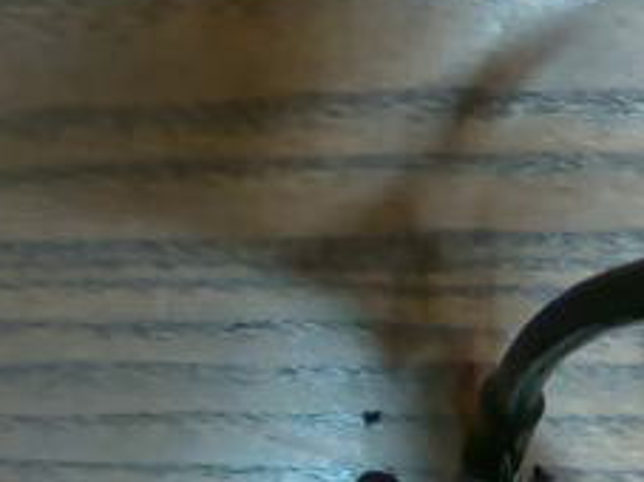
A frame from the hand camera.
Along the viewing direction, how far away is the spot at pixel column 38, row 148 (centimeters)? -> approx. 10.7 cm
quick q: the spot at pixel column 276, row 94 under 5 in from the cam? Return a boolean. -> true
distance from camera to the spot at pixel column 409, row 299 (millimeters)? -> approx. 111 mm
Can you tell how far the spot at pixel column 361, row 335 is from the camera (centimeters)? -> approx. 11.3 cm
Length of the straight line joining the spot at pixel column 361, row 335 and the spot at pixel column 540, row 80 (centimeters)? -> approx. 3.7 cm
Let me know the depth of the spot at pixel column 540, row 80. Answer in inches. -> approx. 4.0 in
